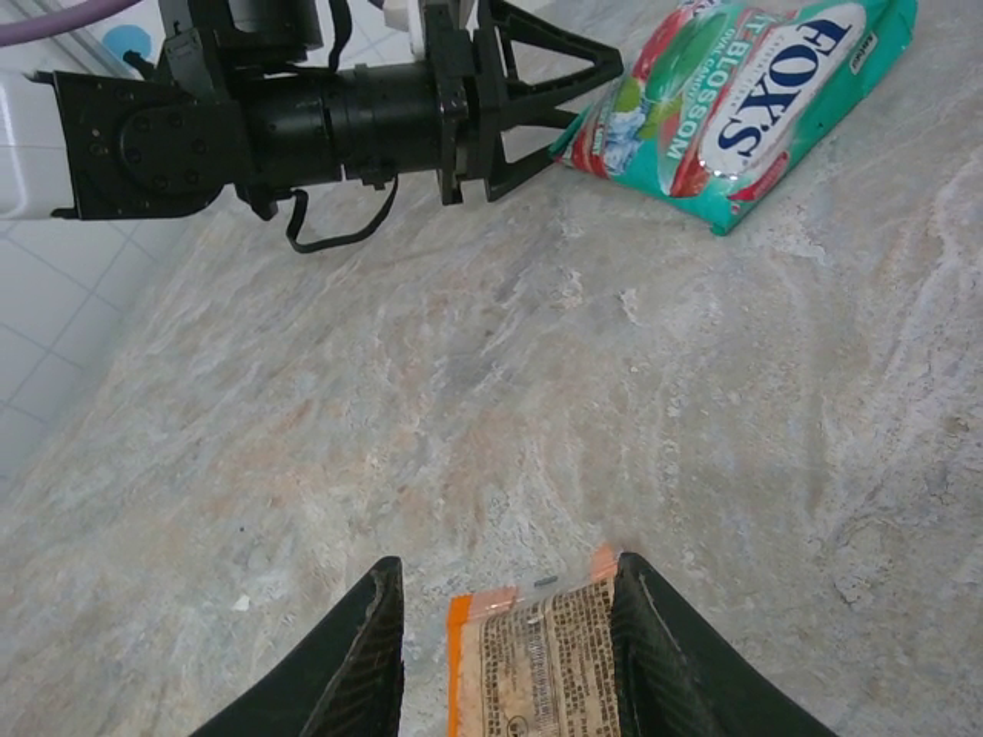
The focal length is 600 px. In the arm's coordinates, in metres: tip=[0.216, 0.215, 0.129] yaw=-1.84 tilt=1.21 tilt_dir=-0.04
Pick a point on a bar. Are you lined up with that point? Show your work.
Bar: at (538, 676)
Where the gripper would land if lowered straight down: (721, 713)
Offset right in the image ≈ -0.052 m
Offset up in the image ≈ 0.013 m
Image right, in the arm's axes = (cos(yaw), sin(yaw)) = (cos(-1.84), sin(-1.84)) = (-0.266, -0.964)
Image up, in the arm's axes = (-sin(yaw), cos(yaw)) = (0.964, -0.266)
Move = offset right × image right + offset up × image up = -0.052 × (-0.266, -0.964) + 0.013 × (0.964, -0.266) = (0.026, 0.047) m
Target = tip + move = (0.216, 0.215) + (0.026, 0.047) = (0.242, 0.262) m
Length of the move = √(0.026² + 0.047²) = 0.054 m
Lined up (within 0.02 m)? 0.054 ≥ 0.02, so no
